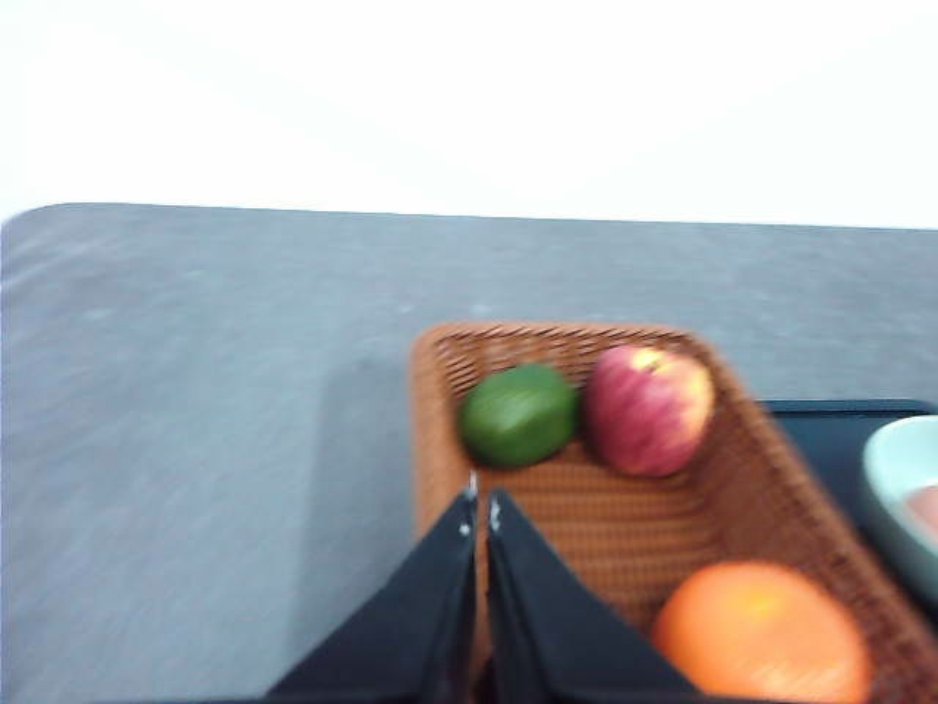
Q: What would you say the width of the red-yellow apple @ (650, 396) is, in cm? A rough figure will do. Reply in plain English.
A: To fit around the red-yellow apple @ (650, 396), the fingers should spread 7 centimetres.
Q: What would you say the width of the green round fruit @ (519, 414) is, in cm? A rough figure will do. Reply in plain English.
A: To fit around the green round fruit @ (519, 414), the fingers should spread 7 centimetres.
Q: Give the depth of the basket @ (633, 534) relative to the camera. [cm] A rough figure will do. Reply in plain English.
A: From the lens, the basket @ (633, 534) is about 36 centimetres away.
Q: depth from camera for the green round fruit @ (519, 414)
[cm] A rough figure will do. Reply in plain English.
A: The green round fruit @ (519, 414) sits 37 centimetres from the camera.
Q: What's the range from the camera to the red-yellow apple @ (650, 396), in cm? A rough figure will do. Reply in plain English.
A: The depth of the red-yellow apple @ (650, 396) is 36 centimetres.
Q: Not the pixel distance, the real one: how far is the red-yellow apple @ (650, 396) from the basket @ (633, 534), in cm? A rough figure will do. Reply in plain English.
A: Measured in 3D, the distance from the red-yellow apple @ (650, 396) to the basket @ (633, 534) is 8 centimetres.
